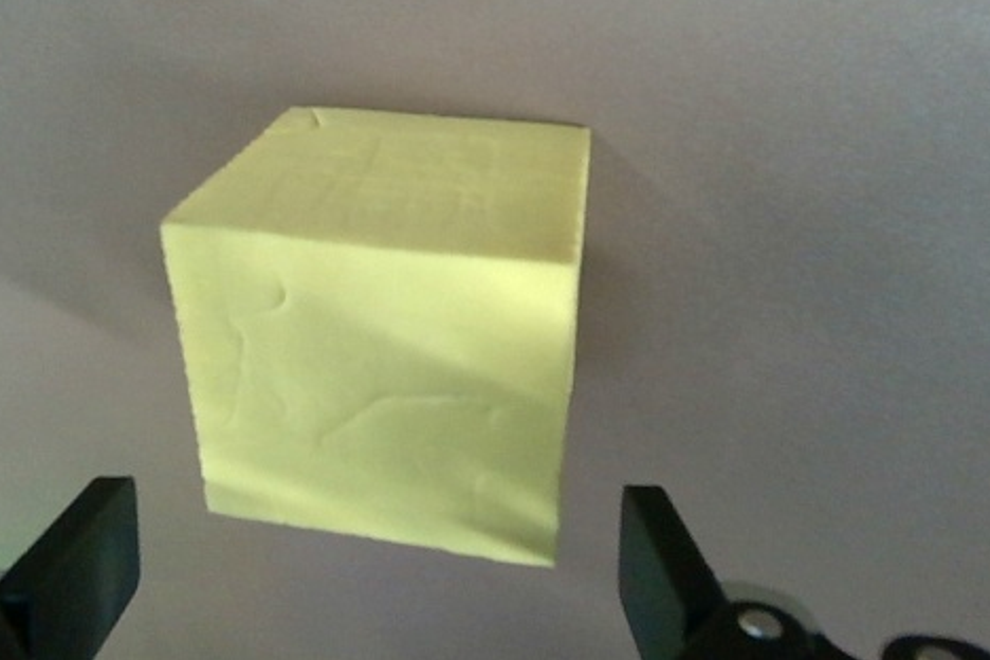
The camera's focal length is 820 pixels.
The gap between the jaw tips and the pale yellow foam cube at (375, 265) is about 7.2 cm.
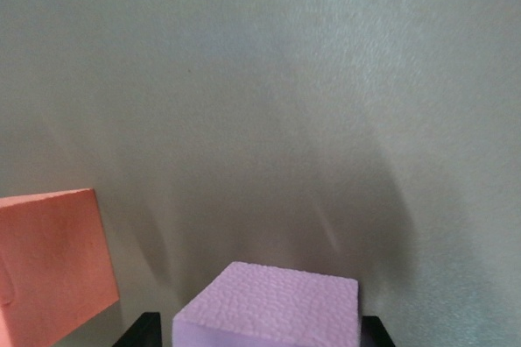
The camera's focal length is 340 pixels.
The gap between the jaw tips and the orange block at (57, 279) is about 9.5 cm.
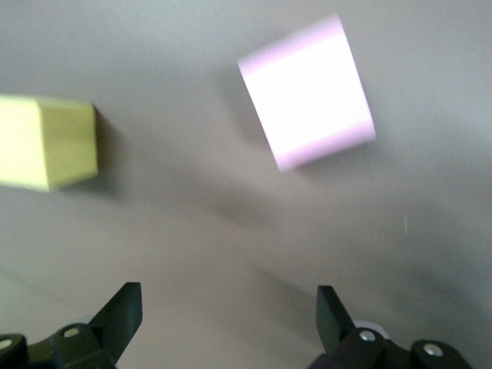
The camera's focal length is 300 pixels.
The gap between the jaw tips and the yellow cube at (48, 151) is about 16.2 cm.
